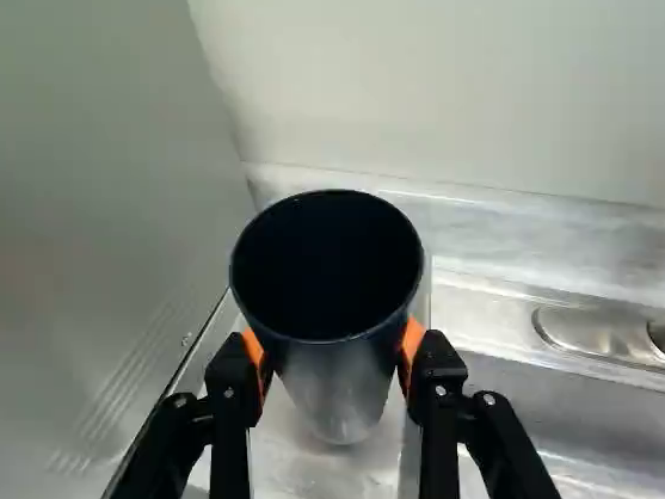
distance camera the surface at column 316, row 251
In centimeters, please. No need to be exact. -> Somewhere near 16 centimeters.
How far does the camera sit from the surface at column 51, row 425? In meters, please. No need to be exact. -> Looks like 0.17 meters.
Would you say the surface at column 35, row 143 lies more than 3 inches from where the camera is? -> yes
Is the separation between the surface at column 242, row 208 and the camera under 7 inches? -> no
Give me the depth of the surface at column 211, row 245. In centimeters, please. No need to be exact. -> I'd say 30 centimeters.
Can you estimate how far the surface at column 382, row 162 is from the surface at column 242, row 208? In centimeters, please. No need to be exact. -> Close to 18 centimeters.
